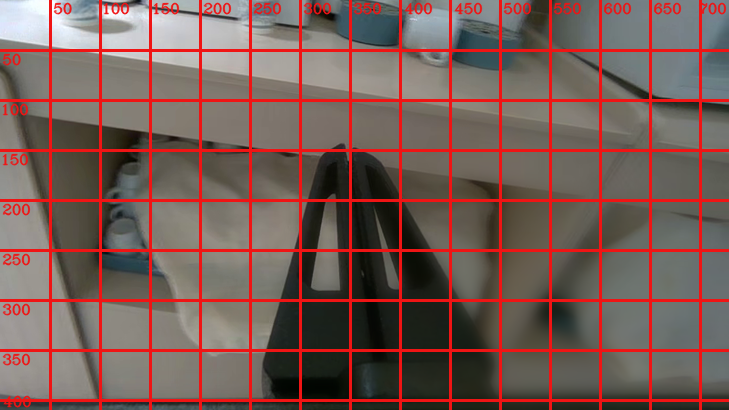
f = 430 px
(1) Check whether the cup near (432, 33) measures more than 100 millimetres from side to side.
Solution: no
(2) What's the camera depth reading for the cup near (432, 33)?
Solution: approximately 659 millimetres
